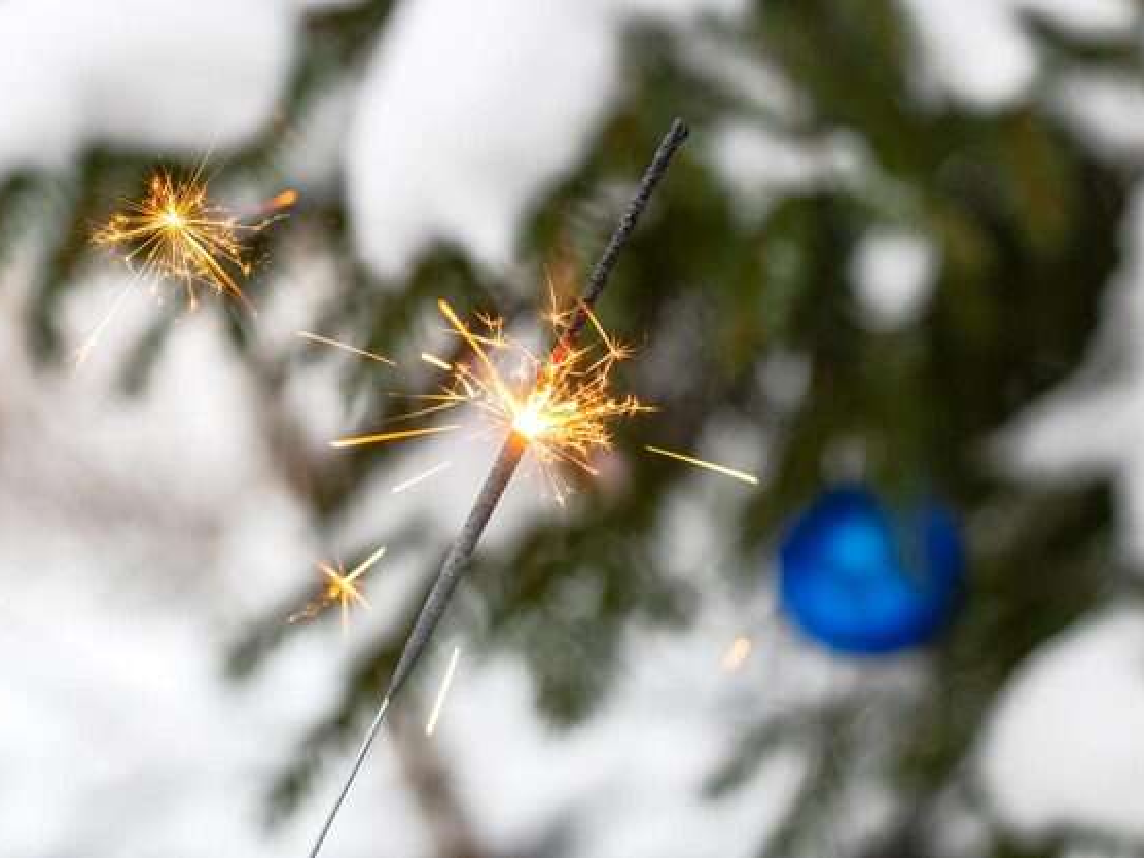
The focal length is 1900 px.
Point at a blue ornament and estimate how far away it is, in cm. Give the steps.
Pixel: (871, 573)
Opposite edges: (780, 575), (961, 568)
Apparent size = sqrt((961 - 780)^2 + (575 - 568)^2) = 181 px
True size: about 6.0 cm
Distance from the camera = focal length * true size / apparent size = 1900 * 6.0 / 181 = 63.0 cm
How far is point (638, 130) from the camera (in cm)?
54.8
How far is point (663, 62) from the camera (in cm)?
56.3
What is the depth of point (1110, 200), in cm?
68.0
